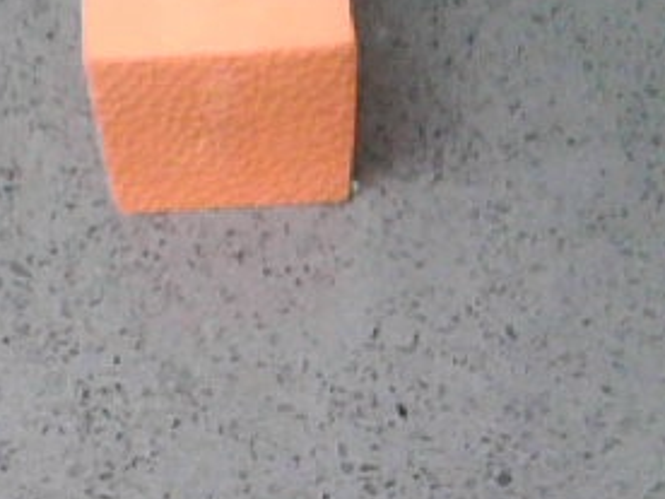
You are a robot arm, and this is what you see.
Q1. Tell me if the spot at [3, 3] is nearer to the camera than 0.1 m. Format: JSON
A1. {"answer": false}

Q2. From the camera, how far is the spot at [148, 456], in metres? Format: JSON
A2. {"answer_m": 0.265}

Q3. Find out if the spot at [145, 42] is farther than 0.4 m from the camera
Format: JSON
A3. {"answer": false}

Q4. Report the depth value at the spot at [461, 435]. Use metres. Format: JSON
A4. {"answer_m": 0.271}

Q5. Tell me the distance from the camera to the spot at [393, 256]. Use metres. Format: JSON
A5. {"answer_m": 0.297}

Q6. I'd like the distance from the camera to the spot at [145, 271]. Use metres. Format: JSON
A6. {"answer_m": 0.292}

